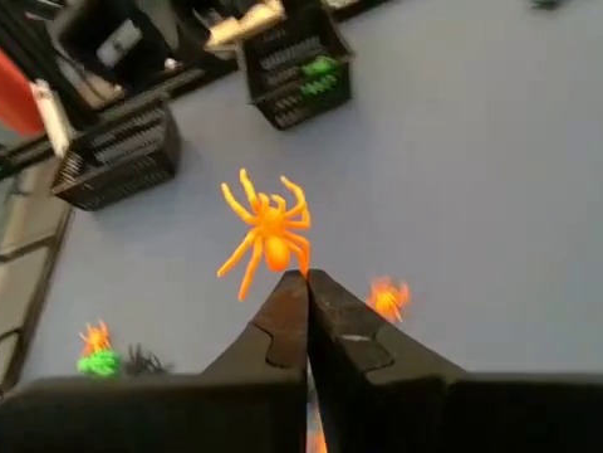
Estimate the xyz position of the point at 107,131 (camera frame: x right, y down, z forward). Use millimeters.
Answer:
(-245, -120, 495)

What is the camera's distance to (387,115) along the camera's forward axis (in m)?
0.40

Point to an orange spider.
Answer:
[268, 233]

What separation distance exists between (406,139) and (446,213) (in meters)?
0.09

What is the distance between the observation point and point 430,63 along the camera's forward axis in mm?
424

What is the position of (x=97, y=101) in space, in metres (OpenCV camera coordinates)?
(-0.317, -0.195, 0.607)

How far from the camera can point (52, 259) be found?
1.462 ft

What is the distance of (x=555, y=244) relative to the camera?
267mm

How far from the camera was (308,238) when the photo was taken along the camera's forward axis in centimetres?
33.7

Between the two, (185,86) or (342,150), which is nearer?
(342,150)

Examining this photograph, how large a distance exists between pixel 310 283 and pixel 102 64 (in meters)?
0.23

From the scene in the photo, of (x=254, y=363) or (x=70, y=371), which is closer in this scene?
(x=254, y=363)

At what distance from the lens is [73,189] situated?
0.43 m

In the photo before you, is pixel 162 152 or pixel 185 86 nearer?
pixel 162 152

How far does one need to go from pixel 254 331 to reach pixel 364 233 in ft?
0.84

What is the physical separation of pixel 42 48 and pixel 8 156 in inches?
9.17

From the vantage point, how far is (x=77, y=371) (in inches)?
13.07

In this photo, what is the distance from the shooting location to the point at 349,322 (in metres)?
0.07
